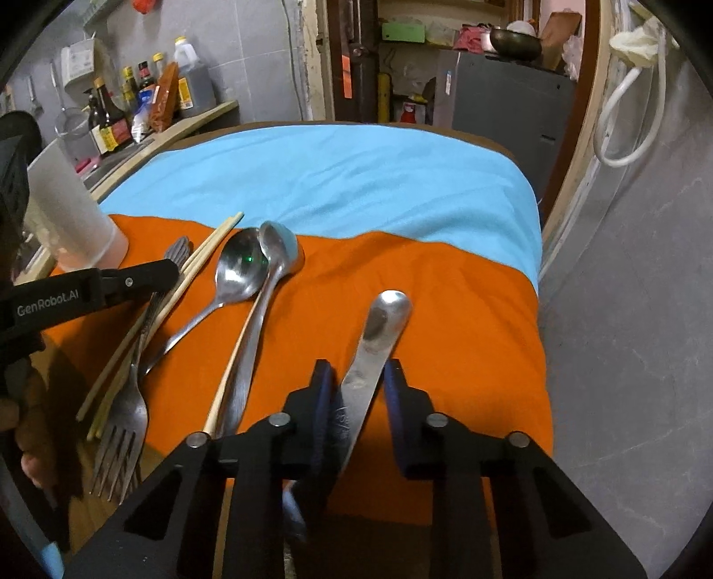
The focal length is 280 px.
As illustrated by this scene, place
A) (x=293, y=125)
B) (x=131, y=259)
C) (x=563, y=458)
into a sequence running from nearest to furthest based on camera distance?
(x=131, y=259)
(x=293, y=125)
(x=563, y=458)

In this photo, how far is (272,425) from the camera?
75mm

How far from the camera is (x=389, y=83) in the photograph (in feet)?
3.896

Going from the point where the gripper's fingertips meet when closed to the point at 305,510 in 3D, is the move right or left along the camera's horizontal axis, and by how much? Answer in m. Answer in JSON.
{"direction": "left", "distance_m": 0.019}

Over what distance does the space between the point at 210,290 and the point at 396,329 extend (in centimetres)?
11.3

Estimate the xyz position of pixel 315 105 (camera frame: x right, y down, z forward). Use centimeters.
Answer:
(-9.6, -47.8, 55.5)

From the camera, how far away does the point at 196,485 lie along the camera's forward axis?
0.157 ft

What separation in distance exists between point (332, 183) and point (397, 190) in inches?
2.01

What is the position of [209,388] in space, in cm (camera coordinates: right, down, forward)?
(-6.9, 4.4, 11.4)

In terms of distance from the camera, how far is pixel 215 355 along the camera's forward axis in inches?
4.92

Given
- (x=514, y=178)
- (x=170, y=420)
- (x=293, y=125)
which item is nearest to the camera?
(x=170, y=420)

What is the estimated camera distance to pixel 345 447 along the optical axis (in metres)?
0.099

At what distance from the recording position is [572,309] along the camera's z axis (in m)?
0.662

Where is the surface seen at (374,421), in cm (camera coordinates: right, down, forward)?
(0.9, 5.3, 10.8)

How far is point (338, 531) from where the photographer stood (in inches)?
3.06

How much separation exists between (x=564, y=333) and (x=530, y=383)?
833mm

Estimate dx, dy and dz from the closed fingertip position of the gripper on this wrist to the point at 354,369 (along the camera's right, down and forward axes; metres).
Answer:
(-0.001, -0.004, -0.010)

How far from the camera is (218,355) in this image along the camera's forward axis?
0.410 feet

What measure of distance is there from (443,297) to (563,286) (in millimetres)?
893

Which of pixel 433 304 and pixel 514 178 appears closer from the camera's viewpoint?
pixel 433 304

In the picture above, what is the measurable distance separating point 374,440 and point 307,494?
36 mm

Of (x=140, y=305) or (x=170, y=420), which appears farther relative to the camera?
(x=140, y=305)

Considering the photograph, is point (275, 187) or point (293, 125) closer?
point (275, 187)

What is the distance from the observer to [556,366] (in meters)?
0.701

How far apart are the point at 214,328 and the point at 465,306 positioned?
138mm

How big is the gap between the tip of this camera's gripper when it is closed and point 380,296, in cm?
4.1

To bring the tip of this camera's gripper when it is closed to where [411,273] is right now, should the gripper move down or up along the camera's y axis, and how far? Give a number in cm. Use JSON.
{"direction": "up", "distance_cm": 5.0}
